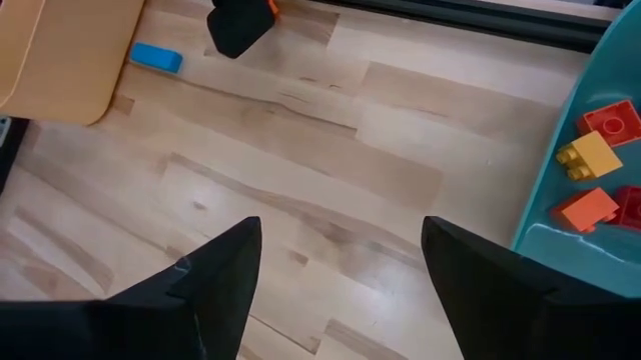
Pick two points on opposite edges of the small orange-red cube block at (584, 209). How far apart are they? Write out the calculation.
True size ≈ 2.7 cm
Edge pixels: (575, 195), (595, 227)
Size in pixels = √((595 - 575)² + (227 - 195)²) = 38 px
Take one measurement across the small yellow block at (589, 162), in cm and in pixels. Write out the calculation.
True size ≈ 3.2 cm
Edge pixels: (576, 139), (598, 176)
Size in pixels = √((598 - 576)² + (176 - 139)²) = 43 px
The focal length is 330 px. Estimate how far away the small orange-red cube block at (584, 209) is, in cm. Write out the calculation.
Distance from the camera = focal length × true size / size in pixels = 330 × 2.7 / 38 = 23.4 cm
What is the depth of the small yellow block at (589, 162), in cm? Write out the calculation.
Distance from the camera = focal length × true size / size in pixels = 330 × 3.2 / 43 = 24.6 cm
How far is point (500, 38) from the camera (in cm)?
31.0
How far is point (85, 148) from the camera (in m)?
0.474
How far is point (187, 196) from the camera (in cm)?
40.5
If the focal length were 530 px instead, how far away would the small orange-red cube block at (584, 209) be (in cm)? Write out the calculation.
Distance from the camera = focal length × true size / size in pixels = 530 × 2.7 / 38 = 37.7 cm
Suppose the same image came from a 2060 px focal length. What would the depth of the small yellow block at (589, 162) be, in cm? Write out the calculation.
Distance from the camera = focal length × true size / size in pixels = 2060 × 3.2 / 43 = 153.3 cm
